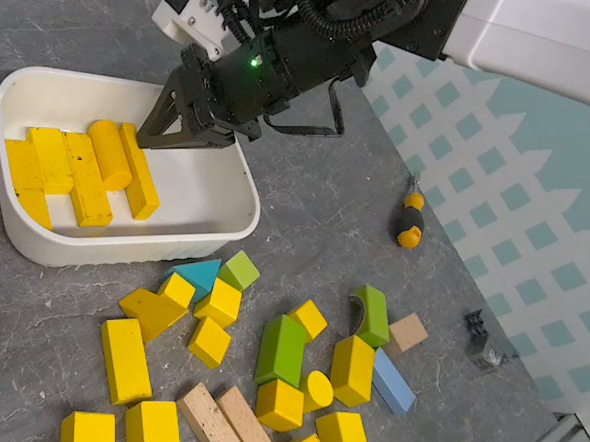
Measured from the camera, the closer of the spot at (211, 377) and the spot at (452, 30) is the spot at (452, 30).
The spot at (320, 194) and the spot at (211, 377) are 32 centimetres apart.
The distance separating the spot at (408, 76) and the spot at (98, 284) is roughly 69 centimetres.
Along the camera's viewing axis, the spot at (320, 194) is 68 centimetres out.
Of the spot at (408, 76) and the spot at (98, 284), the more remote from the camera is the spot at (408, 76).
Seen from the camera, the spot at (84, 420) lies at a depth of 30 centimetres.
